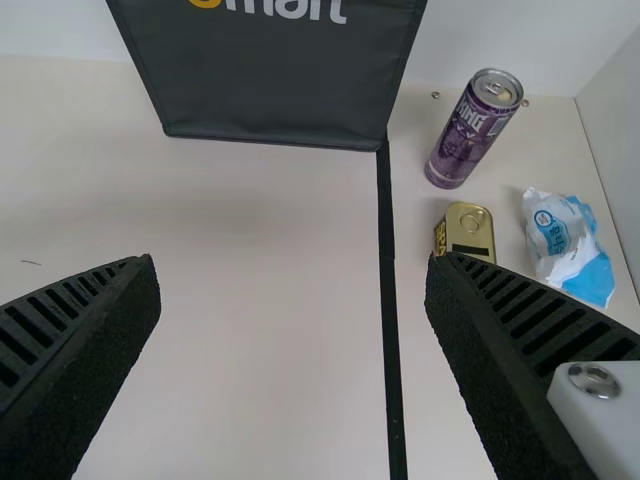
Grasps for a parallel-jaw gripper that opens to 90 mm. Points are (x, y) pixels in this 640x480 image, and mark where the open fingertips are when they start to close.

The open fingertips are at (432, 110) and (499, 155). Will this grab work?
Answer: No

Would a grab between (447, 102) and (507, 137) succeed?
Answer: Yes

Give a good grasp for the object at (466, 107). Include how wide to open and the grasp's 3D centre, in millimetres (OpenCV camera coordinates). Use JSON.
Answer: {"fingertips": [[452, 92], [517, 126]], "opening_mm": 78, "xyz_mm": [177, -142, 424]}

